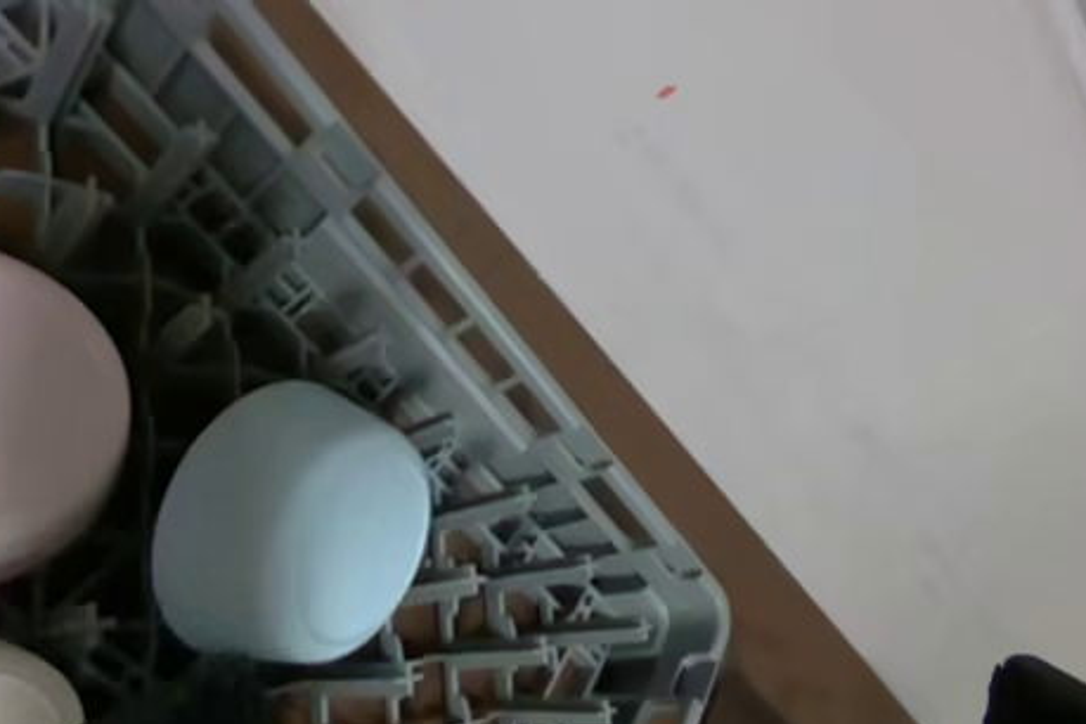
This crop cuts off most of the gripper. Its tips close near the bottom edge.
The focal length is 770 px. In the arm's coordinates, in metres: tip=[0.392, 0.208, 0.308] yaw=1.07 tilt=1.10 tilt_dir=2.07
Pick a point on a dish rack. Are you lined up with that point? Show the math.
Dish rack: at (105, 138)
Spot straight below the gripper: (29, 721)
Gap right in the image ≈ -0.036 m (as if seen from straight overhead; perspective puts the point's pixel right of the landing spot)
Gap up in the image ≈ 0.251 m
Image right, in the arm's axes = (cos(yaw), sin(yaw)) = (cos(1.07), sin(1.07)) = (0.480, 0.877)
Image up, in the arm's axes = (-sin(yaw), cos(yaw)) = (-0.877, 0.480)
Move = gap right × image right + gap up × image up = -0.036 × (0.480, 0.877) + 0.251 × (-0.877, 0.480) = (-0.237, 0.089) m
New position = tip + move = (0.392, 0.208) + (-0.237, 0.089) = (0.155, 0.297) m
Length of the move = √((-0.237)² + 0.089²) = 0.253 m
Lined up (within 0.02 m)? 0.253 ≥ 0.02, so no
